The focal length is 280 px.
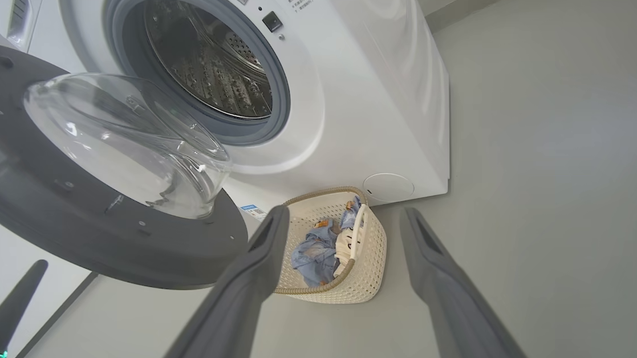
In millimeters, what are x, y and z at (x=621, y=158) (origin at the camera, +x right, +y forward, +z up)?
(487, 407, 32)

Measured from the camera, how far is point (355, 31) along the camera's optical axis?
1.175 feet

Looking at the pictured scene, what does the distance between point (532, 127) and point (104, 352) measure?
1.58m

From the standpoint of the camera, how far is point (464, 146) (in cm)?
62.7

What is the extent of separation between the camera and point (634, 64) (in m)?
0.47

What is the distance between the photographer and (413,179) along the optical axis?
0.55m

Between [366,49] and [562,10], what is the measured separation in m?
0.73

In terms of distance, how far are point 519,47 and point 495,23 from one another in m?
0.18

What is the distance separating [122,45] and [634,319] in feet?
2.77

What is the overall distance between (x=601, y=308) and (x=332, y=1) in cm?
51.1

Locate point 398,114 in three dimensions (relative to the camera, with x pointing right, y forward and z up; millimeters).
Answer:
(124, 429, 100)

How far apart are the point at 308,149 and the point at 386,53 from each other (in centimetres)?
23.3

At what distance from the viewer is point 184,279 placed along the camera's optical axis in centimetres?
33.5

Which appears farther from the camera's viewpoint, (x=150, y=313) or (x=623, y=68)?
(x=150, y=313)

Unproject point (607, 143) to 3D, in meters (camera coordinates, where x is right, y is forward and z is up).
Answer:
(0.491, 0.433, 0.059)

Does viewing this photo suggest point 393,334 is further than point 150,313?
No

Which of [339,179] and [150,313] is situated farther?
[150,313]

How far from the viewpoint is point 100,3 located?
42.5 cm

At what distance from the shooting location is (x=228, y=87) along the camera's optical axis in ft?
2.17

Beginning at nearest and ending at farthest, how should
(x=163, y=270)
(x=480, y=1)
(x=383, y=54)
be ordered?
(x=163, y=270), (x=383, y=54), (x=480, y=1)

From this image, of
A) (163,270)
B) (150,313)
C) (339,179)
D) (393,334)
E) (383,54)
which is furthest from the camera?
(150,313)

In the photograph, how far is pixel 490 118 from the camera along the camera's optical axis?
24.66 inches

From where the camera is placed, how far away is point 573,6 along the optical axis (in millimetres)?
664
